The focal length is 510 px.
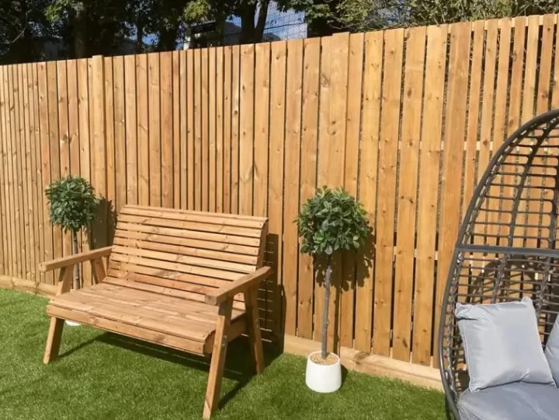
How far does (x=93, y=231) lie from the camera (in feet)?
14.9

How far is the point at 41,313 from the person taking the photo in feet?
14.6

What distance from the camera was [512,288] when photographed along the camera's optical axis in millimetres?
2973

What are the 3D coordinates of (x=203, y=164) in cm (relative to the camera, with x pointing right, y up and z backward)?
(-59, 35, -389)

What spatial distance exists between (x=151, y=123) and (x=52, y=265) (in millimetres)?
1370

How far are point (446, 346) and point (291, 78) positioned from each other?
6.45 feet

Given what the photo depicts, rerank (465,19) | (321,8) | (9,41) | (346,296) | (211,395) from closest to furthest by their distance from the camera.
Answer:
(211,395) → (346,296) → (465,19) → (321,8) → (9,41)

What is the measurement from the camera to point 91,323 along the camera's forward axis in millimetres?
3172

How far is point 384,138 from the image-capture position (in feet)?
10.6

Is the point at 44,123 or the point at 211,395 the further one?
the point at 44,123

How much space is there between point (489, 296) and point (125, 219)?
2.73 meters

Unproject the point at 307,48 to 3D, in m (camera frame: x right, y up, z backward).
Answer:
(0.19, 1.08, -3.40)

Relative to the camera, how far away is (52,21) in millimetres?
11164

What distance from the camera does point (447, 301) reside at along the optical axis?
2719 mm

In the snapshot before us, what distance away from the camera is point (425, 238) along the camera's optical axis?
3160 mm

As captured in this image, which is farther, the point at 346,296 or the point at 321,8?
the point at 321,8

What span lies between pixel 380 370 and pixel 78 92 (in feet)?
11.1

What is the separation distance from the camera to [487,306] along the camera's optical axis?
268 centimetres

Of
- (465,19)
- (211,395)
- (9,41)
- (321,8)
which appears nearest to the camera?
(211,395)

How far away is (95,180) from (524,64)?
11.3 feet

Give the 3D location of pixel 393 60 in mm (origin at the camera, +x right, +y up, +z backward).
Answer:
(707, 929, -3151)

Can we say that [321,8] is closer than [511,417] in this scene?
No

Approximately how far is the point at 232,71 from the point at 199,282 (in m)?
1.54
